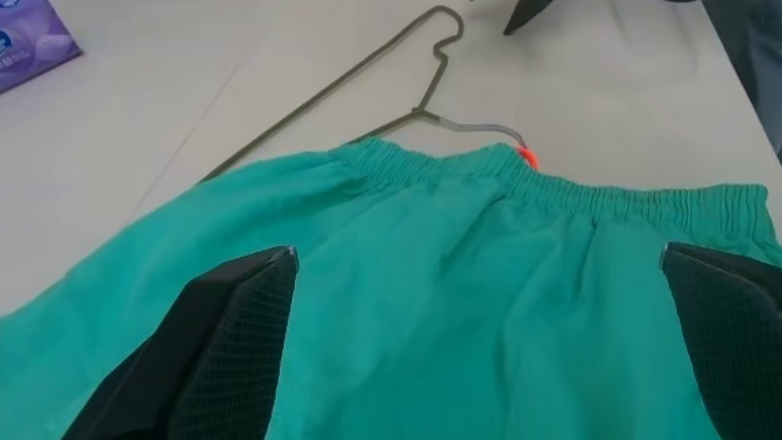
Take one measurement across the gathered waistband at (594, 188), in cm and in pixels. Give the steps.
Actual size ≈ 22.3 cm
Edge pixels: (340, 148), (769, 216)
Size in pixels = √((769 - 340)² + (216 - 148)²) = 434 px
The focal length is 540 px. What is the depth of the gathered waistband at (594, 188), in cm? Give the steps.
Distance from the camera = focal length × actual size / size in pixels = 540 × 22.3 / 434 = 27.7 cm
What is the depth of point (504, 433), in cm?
19.8
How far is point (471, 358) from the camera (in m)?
0.218
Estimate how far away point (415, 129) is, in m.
0.369
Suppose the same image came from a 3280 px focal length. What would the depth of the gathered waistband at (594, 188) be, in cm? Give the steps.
Distance from the camera = focal length × actual size / size in pixels = 3280 × 22.3 / 434 = 168.5 cm
